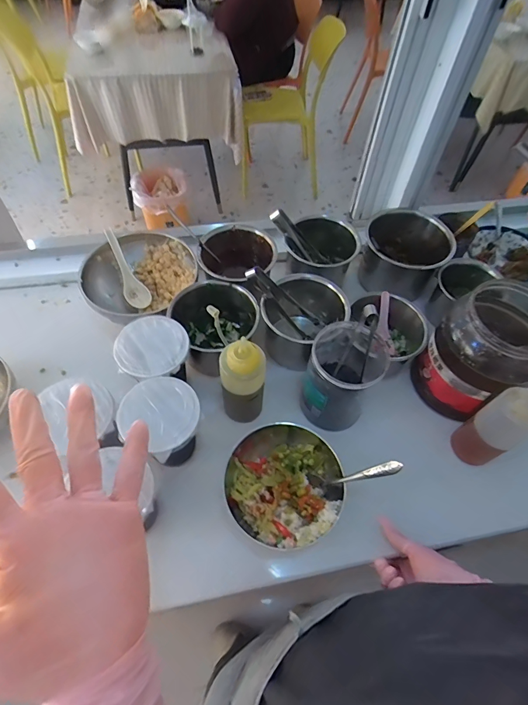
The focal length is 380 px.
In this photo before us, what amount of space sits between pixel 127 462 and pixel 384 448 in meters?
0.468

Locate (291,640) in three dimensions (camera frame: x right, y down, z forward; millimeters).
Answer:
(29, 303, 398)

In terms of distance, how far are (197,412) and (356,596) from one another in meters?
0.275

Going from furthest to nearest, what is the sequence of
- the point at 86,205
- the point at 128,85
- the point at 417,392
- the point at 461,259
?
the point at 86,205 → the point at 128,85 → the point at 461,259 → the point at 417,392

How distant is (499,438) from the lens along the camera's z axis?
0.492 meters

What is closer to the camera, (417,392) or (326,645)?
(326,645)

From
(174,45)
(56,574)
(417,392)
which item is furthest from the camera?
(174,45)

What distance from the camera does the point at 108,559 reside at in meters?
0.209

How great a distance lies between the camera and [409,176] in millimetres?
643

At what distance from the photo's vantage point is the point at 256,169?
2.068 metres

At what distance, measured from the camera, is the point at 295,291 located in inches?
25.52

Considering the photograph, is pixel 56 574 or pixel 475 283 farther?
pixel 475 283

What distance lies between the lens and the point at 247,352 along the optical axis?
1.533 feet

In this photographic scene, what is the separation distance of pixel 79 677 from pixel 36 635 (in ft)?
0.103

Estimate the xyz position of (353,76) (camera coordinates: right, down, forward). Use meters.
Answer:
(0.491, -1.512, 2.079)

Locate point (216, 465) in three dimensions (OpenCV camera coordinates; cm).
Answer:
(-6.7, 16.0, 54.0)

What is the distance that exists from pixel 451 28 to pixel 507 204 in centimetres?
49.0

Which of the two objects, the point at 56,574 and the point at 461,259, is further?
the point at 461,259

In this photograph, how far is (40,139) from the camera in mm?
2135

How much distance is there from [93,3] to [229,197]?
39.52 inches

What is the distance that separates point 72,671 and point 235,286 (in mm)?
499

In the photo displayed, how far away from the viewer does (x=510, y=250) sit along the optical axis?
30.85 inches

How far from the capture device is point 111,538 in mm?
214
